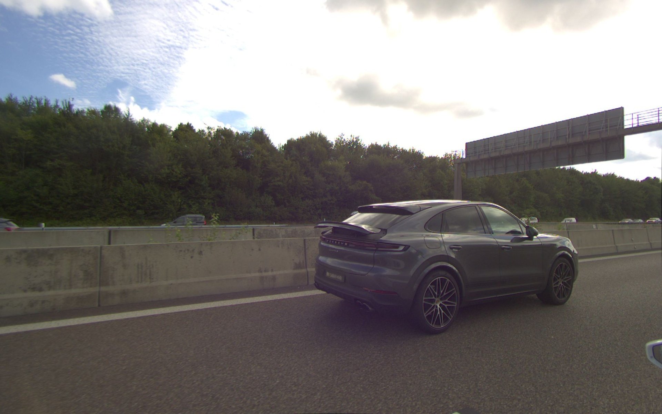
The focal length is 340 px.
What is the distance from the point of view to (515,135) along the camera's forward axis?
114ft

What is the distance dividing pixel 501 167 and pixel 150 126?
48542 mm

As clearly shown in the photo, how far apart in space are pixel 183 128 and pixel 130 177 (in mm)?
16295

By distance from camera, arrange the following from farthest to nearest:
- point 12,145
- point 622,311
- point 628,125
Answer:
point 12,145 → point 628,125 → point 622,311

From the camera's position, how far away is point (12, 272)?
4.73 meters

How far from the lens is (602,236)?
13732mm

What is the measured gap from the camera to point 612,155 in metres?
27.6

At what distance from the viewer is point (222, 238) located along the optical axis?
9322mm

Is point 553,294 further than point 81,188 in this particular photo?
No

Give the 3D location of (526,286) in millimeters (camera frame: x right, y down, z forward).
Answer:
(3778, 1443, 6654)

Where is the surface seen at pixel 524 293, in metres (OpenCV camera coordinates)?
(3.48, 1.46, 6.18)

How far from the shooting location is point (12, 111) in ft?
155

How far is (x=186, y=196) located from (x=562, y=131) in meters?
44.5

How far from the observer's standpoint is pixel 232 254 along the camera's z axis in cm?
306

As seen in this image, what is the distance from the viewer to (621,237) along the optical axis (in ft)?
47.9

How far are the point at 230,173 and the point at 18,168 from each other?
2425cm

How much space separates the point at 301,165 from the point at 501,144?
34.1 m

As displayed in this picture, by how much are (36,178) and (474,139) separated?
50.3m

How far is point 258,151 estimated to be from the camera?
57598mm

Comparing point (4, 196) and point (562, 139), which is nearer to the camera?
point (562, 139)

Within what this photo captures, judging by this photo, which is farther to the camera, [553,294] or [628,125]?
[628,125]

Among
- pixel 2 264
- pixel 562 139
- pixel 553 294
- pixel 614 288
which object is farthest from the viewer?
pixel 562 139

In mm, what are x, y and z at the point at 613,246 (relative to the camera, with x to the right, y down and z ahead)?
(11585, 1465, 14043)
